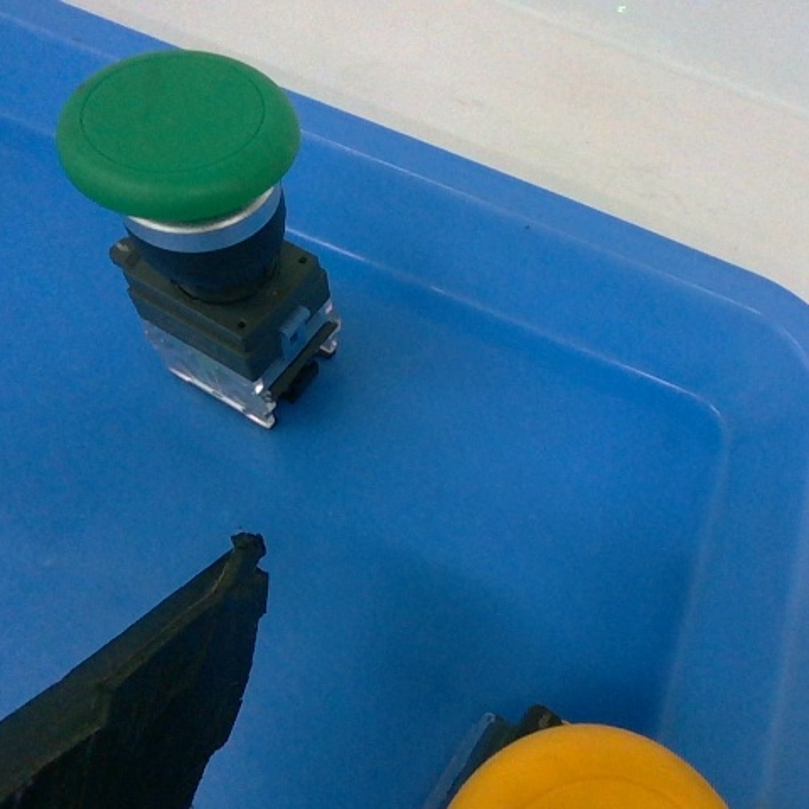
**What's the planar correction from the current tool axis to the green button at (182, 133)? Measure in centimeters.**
Left by 5.8 cm, up by 5.5 cm.

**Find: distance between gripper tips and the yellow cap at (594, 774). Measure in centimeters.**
3.2 cm.

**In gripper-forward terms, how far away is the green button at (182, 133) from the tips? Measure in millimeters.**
44 mm.

